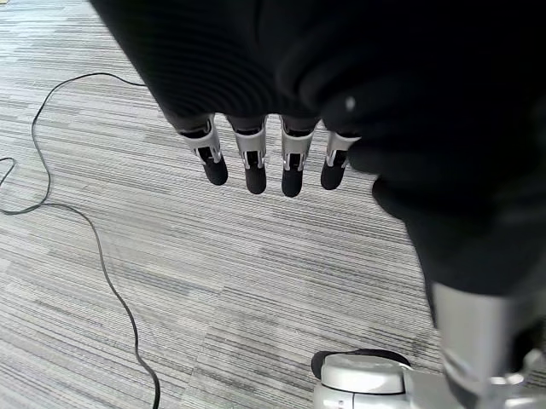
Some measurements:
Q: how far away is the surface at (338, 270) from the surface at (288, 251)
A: Estimated: 128 millimeters.
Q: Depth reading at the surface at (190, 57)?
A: Depth: 56 millimeters.
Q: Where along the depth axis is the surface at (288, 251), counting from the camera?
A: The surface at (288, 251) sits about 669 millimeters away.
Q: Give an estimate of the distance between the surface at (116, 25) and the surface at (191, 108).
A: That's roughly 25 millimeters.
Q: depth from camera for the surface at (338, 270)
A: It's 636 millimeters away.
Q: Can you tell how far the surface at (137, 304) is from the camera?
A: Estimated at 672 millimeters.
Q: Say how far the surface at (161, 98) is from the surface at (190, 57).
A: About 27 millimeters, straight-line.
